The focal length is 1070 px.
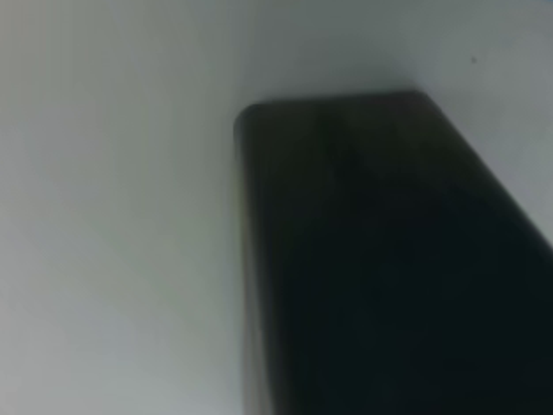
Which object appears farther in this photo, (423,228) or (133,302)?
(133,302)

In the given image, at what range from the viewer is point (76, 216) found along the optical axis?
0.182 m

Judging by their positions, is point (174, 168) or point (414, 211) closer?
point (414, 211)

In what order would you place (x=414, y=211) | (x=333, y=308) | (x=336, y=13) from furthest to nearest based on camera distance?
(x=336, y=13) > (x=414, y=211) > (x=333, y=308)

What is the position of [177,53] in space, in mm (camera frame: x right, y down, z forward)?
(-16, -25, 172)

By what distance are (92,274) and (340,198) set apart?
0.068 metres

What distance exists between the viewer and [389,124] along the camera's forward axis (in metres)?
0.160

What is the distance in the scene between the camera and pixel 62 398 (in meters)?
0.194

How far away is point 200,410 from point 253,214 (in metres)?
0.075

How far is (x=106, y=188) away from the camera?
18.0cm

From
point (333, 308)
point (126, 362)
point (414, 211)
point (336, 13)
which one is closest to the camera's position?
point (333, 308)

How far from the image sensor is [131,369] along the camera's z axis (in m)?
0.193

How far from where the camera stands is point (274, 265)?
115 millimetres

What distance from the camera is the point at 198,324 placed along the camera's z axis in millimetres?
191

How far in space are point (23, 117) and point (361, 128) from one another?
55mm

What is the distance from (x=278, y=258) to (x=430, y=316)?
0.83 inches

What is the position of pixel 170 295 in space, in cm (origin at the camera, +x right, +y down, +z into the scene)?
(-1.8, 1.5, 18.9)

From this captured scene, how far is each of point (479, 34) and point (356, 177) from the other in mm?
50

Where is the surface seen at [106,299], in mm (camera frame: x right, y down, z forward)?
(-29, 16, 188)

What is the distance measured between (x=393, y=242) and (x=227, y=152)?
6.7 cm

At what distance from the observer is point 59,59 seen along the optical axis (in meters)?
0.171

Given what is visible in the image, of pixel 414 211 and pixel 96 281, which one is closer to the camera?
pixel 414 211

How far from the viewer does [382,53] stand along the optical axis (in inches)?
6.88
